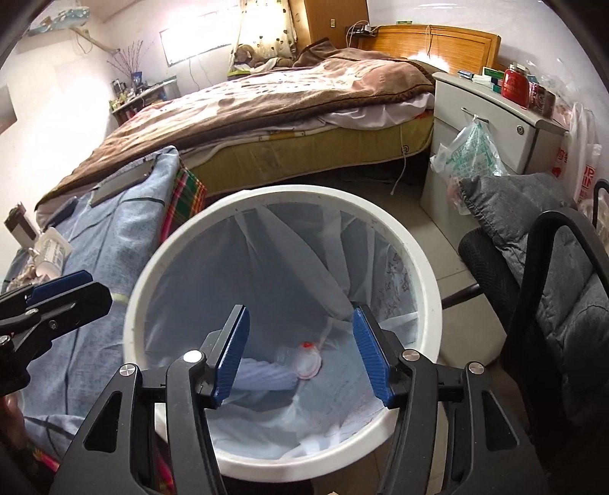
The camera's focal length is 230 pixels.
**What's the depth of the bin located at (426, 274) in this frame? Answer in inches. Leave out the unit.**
5.5

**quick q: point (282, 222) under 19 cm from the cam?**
No.

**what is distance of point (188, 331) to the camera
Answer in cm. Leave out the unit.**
20.4

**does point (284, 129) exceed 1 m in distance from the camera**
No.

